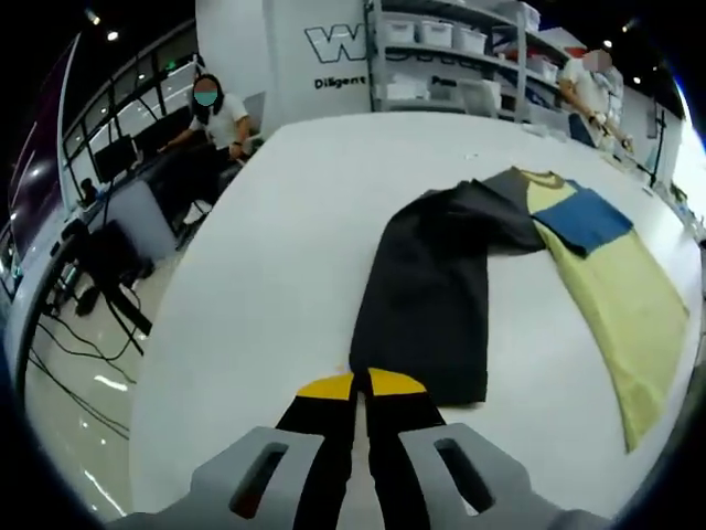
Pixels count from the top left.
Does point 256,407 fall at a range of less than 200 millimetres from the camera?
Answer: yes
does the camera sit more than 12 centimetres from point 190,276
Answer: yes
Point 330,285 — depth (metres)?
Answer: The estimated depth of point 330,285 from the camera is 0.188 metres.
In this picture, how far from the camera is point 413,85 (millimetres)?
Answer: Point 413,85 sits 1566 millimetres from the camera.
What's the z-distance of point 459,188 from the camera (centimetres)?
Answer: The estimated depth of point 459,188 from the camera is 25.2 centimetres.
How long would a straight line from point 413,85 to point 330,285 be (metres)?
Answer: A string stretched from point 413,85 to point 330,285 would measure 2.153 metres.
